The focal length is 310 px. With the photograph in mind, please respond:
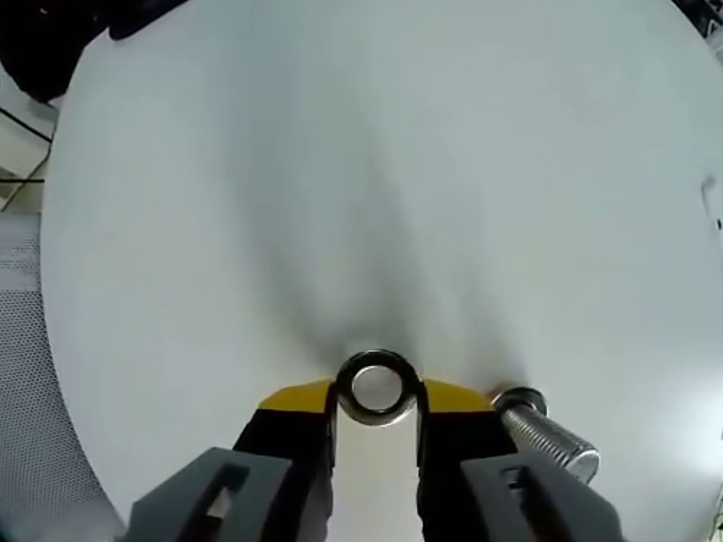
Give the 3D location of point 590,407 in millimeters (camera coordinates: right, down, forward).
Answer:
(132, 82, 127)

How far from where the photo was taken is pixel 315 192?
0.145 m

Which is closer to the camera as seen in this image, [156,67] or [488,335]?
[488,335]

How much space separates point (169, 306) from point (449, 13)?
270mm

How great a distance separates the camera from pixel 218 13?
6.60 inches

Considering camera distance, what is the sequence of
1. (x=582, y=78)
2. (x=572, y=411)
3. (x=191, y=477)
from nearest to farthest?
(x=191, y=477), (x=572, y=411), (x=582, y=78)

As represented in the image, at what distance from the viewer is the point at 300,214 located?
144 millimetres

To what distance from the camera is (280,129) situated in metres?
0.150

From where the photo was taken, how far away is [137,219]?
147 mm

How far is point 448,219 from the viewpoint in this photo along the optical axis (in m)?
0.142

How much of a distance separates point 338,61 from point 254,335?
0.538 feet

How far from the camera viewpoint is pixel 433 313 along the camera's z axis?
137mm

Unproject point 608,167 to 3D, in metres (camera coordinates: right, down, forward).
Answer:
(0.161, -0.064, 0.143)

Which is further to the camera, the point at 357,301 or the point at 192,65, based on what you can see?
the point at 192,65

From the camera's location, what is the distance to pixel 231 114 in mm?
153

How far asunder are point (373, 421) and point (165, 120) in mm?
216

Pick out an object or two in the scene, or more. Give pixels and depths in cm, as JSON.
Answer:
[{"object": "threaded bolt", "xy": [544, 431], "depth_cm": 8.0}, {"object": "washer", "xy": [374, 389], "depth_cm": 13.0}]

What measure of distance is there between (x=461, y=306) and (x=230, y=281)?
111 millimetres
